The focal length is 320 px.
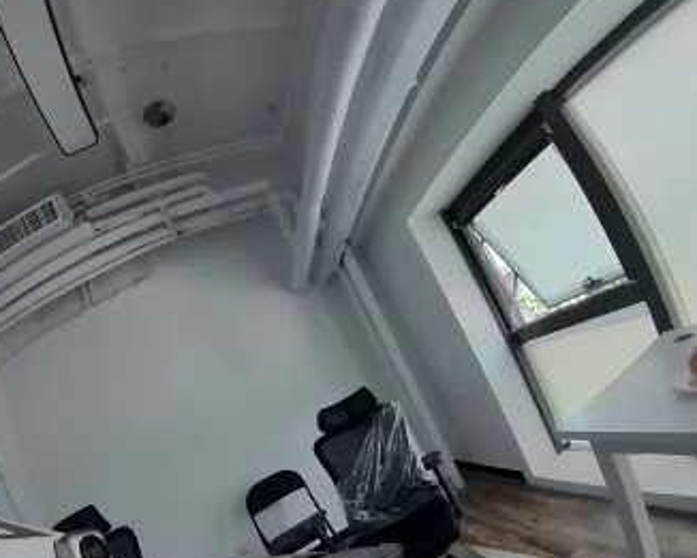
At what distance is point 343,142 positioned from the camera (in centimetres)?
159.9

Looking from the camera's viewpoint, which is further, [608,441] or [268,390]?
[268,390]

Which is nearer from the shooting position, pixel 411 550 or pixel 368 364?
pixel 411 550

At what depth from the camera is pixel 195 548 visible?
176.4cm

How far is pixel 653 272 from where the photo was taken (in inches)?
36.29

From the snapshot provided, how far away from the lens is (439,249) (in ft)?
6.23

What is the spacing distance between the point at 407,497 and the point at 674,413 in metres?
1.23

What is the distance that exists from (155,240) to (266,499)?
202.3cm

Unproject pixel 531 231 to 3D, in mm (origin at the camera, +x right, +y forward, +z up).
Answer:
(980, 1647, 307)

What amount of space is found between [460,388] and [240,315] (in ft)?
5.81

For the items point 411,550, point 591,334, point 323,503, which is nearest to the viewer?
point 411,550

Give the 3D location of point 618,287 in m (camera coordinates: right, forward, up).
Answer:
(1.093, 1.066, 0.036)

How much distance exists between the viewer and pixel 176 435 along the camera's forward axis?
6.950ft

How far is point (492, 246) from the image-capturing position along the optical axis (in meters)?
1.91

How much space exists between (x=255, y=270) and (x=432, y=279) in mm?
1549

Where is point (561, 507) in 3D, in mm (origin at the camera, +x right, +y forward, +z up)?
(1047, 1094, -1097)

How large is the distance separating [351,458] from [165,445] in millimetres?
1521

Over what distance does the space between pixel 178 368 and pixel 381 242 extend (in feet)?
5.76

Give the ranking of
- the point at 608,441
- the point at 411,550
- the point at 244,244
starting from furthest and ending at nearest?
the point at 244,244
the point at 411,550
the point at 608,441

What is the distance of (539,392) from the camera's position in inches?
63.81

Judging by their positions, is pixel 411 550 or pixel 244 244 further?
pixel 244 244

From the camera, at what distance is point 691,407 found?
0.31 m

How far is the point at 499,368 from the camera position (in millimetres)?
1663
